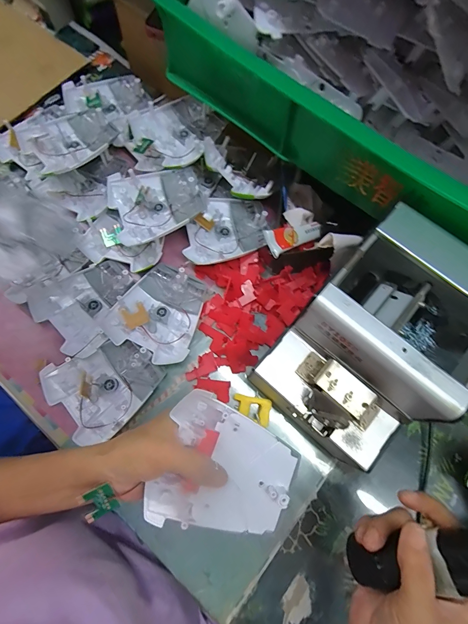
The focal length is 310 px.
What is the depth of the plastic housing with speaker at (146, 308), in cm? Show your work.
Edge pixels: (98, 313), (186, 358)
Physical size ≈ 11.2 cm
Size in the image = √((186 − 98)² + (358 − 313)²) = 99 px
Depth = focal length × physical size / size in the image = 310 × 11.2 / 99 = 35.1 cm
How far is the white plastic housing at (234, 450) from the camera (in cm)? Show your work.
Edge pixels: (146, 482), (291, 482)
Physical size ≈ 11.5 cm
Size in the image = 291 − 146 = 145 px
Depth = focal length × physical size / size in the image = 310 × 11.5 / 145 = 24.6 cm
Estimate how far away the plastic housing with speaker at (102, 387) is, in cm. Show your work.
Edge pixels: (72, 437), (165, 374)
Physical size ≈ 12.2 cm
Size in the image = √((165 − 72)² + (437 − 374)²) = 112 px
Depth = focal length × physical size / size in the image = 310 × 12.2 / 112 = 33.8 cm
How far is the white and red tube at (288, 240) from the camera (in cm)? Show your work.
Edge pixels: (268, 247), (319, 224)
Physical size ≈ 6.2 cm
Size in the image = √((319 − 268)² + (247 − 224)²) = 56 px
Depth = focal length × physical size / size in the image = 310 × 6.2 / 56 = 34.3 cm
